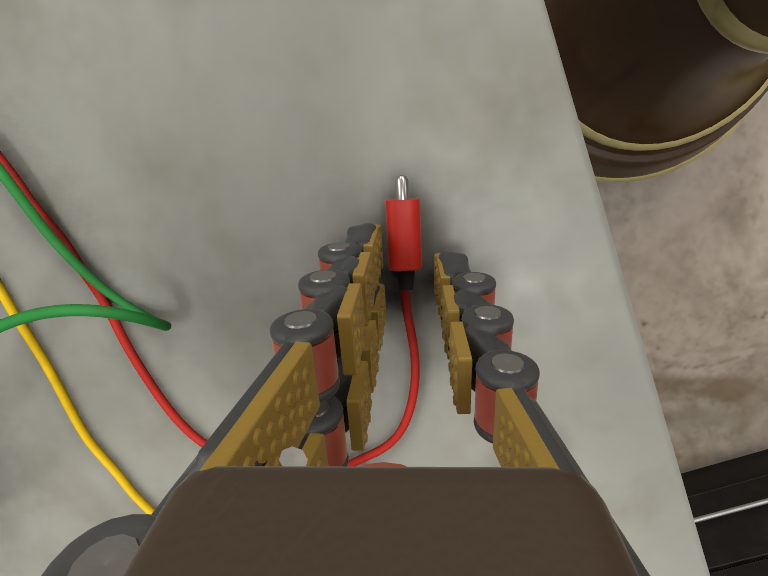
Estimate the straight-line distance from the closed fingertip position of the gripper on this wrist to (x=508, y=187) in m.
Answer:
0.061

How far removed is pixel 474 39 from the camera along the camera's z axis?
0.168 metres

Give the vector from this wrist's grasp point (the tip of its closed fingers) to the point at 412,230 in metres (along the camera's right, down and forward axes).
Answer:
(0.002, -0.025, 0.005)

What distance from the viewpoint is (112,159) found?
0.187 m

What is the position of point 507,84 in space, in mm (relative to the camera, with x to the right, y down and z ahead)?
(48, -78, 171)

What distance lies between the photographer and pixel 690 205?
1.014m

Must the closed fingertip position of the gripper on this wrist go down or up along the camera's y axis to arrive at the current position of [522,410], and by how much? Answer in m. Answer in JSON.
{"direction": "down", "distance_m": 0.023}

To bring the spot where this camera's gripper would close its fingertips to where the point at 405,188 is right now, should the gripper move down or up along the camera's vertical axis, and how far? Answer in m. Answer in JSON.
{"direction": "up", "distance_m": 0.041}

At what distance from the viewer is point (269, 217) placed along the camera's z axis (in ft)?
0.622

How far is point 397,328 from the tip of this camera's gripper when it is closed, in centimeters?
3.4

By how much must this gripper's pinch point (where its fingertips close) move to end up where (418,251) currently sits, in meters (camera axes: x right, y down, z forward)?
(0.004, -0.017, 0.008)

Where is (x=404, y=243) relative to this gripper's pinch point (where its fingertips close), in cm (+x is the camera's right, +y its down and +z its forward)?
(-0.1, -2.0, 0.7)

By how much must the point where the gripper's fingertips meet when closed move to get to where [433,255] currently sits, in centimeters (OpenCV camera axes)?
(1.2, -1.6, 2.1)

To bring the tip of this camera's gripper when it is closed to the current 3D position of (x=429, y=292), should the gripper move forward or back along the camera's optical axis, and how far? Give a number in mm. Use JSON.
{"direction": "forward", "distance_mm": 25}

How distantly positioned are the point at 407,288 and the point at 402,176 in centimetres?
4.5

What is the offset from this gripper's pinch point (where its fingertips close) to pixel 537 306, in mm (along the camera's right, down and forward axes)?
(57, 6, 24)

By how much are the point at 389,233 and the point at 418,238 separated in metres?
0.012

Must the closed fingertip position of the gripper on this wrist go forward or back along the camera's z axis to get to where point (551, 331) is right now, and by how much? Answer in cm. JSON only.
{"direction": "forward", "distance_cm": 2.6}

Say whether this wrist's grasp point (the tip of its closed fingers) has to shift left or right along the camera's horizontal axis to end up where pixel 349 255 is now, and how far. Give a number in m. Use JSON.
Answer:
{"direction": "left", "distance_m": 0.021}

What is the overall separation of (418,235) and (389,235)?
0.011m
